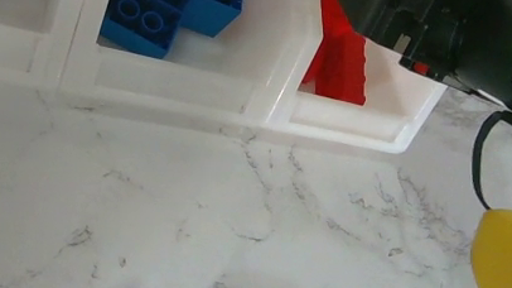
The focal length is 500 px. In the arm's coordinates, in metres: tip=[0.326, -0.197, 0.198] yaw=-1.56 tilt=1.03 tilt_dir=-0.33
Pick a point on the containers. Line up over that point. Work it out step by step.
Containers: at (77, 51)
Spot straight below the gripper: (40, 271)
Error right in the image ≈ -0.007 m, ignoring height (the point only appears right of the landing spot because of the viewpoint)
Error up in the image ≈ 0.099 m
Image right, in the arm's axes = (cos(yaw), sin(yaw)) = (cos(-1.56), sin(-1.56)) = (0.011, -1.000)
Image up, in the arm's axes = (-sin(yaw), cos(yaw)) = (1.000, 0.011)
Move = error right × image right + error up × image up = -0.007 × (0.011, -1.000) + 0.099 × (1.000, 0.011) = (0.099, 0.008) m
Target = tip + move = (0.326, -0.197) + (0.099, 0.008) = (0.425, -0.189) m
Distance to move = √(0.099² + 0.008²) = 0.099 m
Lined up to begin with (within 0.02 m)? 0.099 ≥ 0.02, so no
